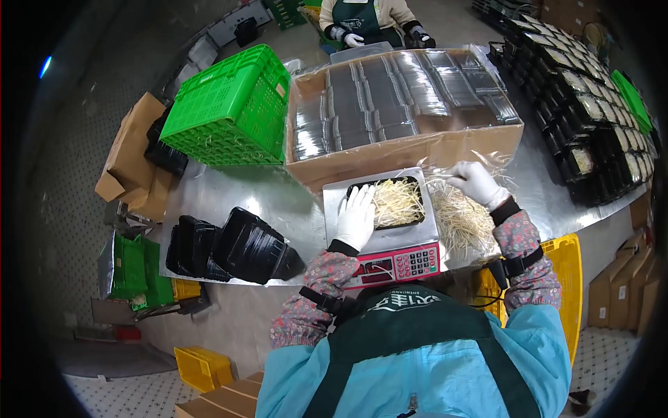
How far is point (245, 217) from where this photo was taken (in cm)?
61.2

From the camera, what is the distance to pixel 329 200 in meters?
0.60

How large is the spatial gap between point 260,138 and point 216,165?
0.46 metres

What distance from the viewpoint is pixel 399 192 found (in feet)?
1.58

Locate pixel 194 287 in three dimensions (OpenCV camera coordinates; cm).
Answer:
(-126.7, 69.6, 141.5)

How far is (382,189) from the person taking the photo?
501mm

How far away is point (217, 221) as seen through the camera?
0.83 meters

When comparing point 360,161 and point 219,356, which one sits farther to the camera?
point 219,356

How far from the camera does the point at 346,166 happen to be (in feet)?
1.99

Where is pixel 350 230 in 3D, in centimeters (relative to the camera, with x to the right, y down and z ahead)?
(1.7, 5.2, 46.2)

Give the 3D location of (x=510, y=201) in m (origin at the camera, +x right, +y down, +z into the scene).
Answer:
(0.322, -0.009, 0.317)

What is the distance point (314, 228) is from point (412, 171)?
1.207 ft

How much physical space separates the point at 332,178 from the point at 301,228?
0.687 ft

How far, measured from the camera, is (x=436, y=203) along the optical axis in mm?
633

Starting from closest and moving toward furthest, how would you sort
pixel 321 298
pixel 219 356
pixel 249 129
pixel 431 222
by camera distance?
pixel 321 298 < pixel 431 222 < pixel 249 129 < pixel 219 356

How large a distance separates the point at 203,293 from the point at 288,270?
147.1 cm

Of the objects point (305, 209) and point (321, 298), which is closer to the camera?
point (321, 298)

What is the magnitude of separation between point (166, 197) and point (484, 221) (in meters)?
1.65

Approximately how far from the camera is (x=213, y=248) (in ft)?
1.91

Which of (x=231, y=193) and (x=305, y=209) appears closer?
(x=305, y=209)

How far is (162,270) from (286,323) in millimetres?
1070

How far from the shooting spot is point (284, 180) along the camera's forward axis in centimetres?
81.1

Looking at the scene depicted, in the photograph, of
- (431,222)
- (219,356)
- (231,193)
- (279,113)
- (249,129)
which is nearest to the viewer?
(431,222)
